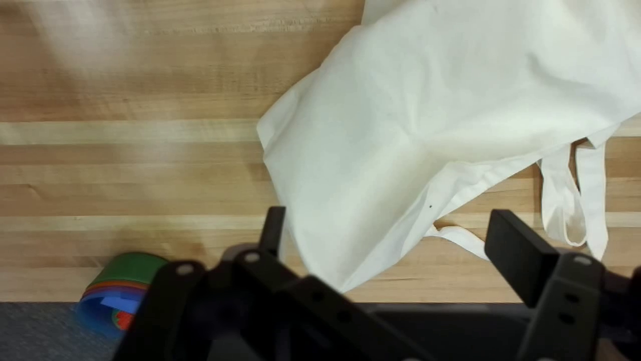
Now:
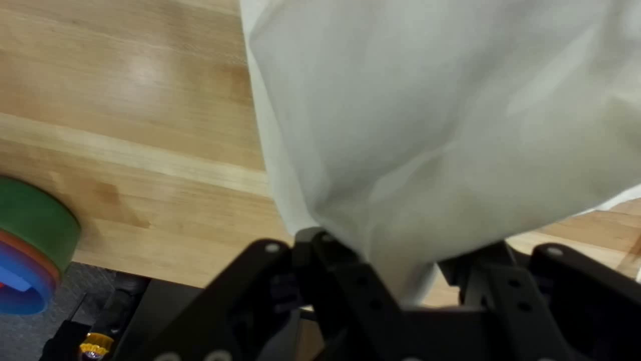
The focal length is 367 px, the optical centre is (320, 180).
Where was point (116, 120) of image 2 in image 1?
[201, 205]
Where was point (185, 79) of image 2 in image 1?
[237, 175]
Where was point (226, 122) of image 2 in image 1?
[263, 192]
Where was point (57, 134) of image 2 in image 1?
[166, 220]
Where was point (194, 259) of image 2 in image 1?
hidden
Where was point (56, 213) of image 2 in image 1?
hidden
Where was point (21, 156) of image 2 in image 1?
[145, 237]
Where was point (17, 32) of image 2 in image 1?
[146, 173]
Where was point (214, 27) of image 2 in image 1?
[248, 148]
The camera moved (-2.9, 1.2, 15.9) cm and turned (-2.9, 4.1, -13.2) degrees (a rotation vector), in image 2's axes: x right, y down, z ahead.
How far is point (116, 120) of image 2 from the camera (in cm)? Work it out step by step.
Same point in image 1: (201, 205)
Lens distortion: small
Without the rotation = (201, 205) rotated by (2.9, -4.1, 13.2) degrees = (171, 155)
Disparity in x = 171 − 116 = 55 px
Pixels from centre = 171 − 320 = -149 px
Depth = (focal length × move right − pixels from centre × move ahead) ÷ disparity = (367 × (-2.9) − (-149) × 15.9) ÷ 55 = (-1064.3 − (-2369.1)) ÷ 55 = 1304.8 ÷ 55 = 23.7 cm
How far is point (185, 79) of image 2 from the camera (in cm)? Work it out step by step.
Same point in image 1: (237, 175)
Lens distortion: small
Without the rotation = (237, 175) rotated by (2.9, -4.1, 13.2) degrees = (214, 134)
Disparity in y = 134 − 79 = 55 px
Pixels from centre = 134 − 180 = -46 px
Depth = (focal length × move down − pixels from centre × move ahead) ÷ disparity = (367 × 1.2 − (-46) × 15.9) ÷ 55 = (440.4 − (-731.4)) ÷ 55 = 1171.8 ÷ 55 = 21.3 cm
